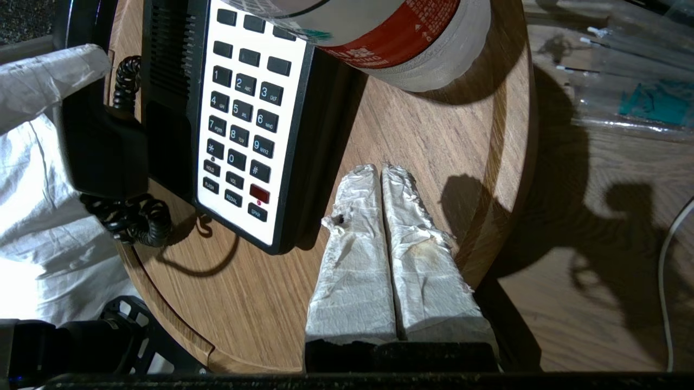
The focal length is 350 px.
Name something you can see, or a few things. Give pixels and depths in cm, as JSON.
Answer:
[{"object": "keys", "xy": [239, 136], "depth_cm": 20.7}]

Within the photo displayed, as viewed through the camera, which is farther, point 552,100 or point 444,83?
point 552,100

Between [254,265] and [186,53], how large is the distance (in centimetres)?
15.5

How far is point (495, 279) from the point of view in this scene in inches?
29.58

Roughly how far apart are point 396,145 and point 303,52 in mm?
72

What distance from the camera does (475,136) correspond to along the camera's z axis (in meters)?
0.181

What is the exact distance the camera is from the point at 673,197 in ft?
1.899

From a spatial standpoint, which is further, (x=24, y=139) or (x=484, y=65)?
(x=24, y=139)

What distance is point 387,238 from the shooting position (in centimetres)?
9.6

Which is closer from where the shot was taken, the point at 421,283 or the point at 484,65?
the point at 421,283

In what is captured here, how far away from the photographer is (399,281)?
0.082 m

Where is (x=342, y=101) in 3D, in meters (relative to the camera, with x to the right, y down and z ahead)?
(-0.003, -0.057, 0.205)

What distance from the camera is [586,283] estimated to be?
663 mm

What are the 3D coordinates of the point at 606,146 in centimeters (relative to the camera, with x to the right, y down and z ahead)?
(46.2, -9.1, 61.5)

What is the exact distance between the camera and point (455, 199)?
0.189 metres

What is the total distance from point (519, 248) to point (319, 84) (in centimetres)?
66.9

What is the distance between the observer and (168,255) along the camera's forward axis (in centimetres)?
32.3

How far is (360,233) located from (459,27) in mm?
93
